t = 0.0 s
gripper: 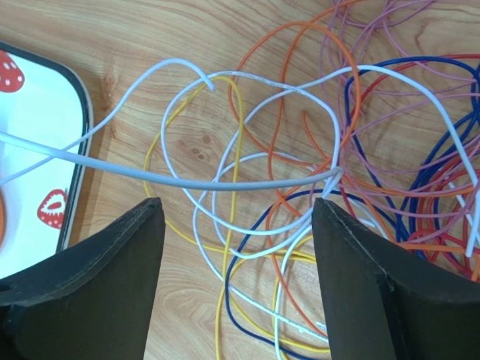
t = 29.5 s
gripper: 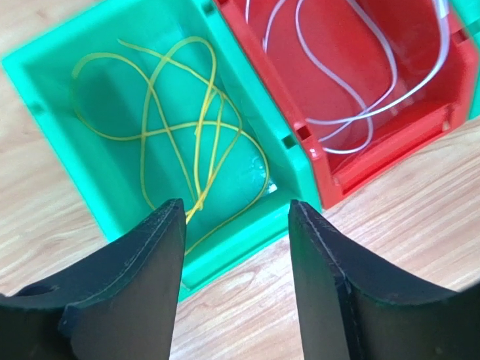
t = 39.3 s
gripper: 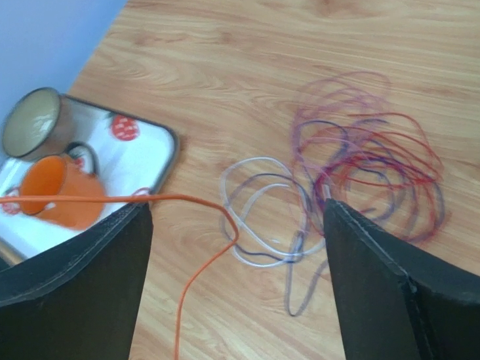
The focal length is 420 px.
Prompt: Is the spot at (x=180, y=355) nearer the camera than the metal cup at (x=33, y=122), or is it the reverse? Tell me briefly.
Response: Pretty sure it's the spot at (x=180, y=355).

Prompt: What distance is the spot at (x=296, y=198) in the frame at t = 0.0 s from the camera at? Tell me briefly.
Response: Somewhere near 23.4 centimeters.

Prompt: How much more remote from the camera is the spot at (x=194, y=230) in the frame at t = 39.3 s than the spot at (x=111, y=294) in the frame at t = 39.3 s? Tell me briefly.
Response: Roughly 43.4 centimeters.

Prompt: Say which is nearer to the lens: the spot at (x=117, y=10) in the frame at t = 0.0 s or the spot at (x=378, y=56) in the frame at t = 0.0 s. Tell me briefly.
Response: Should be the spot at (x=378, y=56) in the frame at t = 0.0 s.

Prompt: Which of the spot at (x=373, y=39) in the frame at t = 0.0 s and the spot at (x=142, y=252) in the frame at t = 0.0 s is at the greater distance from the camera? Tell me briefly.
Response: The spot at (x=373, y=39) in the frame at t = 0.0 s.

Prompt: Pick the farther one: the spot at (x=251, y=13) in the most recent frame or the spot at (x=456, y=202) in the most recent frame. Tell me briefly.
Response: The spot at (x=251, y=13) in the most recent frame is more distant.

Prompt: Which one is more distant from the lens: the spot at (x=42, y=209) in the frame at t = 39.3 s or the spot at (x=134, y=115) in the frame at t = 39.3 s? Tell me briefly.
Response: Looks like the spot at (x=134, y=115) in the frame at t = 39.3 s.

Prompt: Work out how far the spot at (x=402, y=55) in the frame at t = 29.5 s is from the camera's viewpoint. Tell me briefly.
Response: 30.4 centimeters from the camera.

